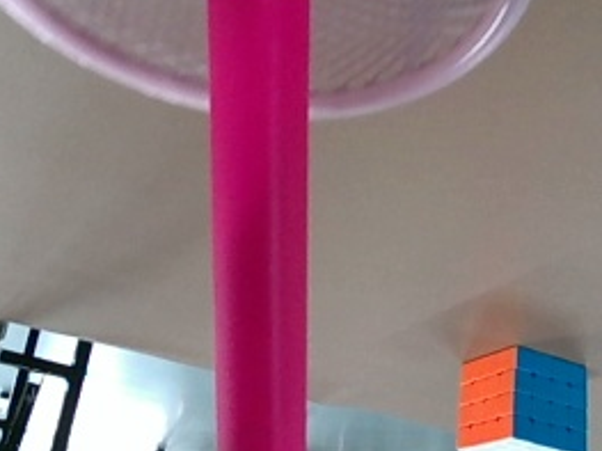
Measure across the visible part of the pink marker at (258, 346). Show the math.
True size: about 1.4 cm
Endpoints: (216, 346), (305, 346)
Apparent size = 305 - 216 = 89 px
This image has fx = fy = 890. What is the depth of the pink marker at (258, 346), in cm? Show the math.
Depth = focal length * true size / apparent size = 890 * 1.4 / 89 = 14.0 cm
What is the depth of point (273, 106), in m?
0.123
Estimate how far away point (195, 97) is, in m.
0.158
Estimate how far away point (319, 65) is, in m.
0.160
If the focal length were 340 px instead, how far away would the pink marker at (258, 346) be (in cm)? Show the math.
Depth = focal length * true size / apparent size = 340 * 1.4 / 89 = 5.3 cm
